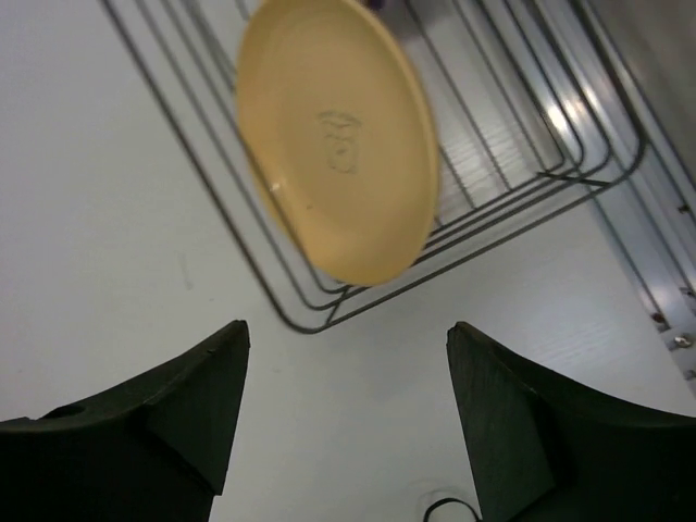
The segment joining the orange-yellow plate at <337, 141> and the spot at pixel <143, 364> has a length of thirty-four centimetres.
The orange-yellow plate at <337, 141> is at a depth of thirty centimetres.
Relative to the camera, the spot at pixel <280, 215> sits at a depth of thirty-five centimetres.
The actual distance between the spot at pixel <601, 66> and the spot at pixel <280, 500> is close to fifty centimetres.
From the lens, the spot at pixel <280, 500> is about forty-five centimetres away.
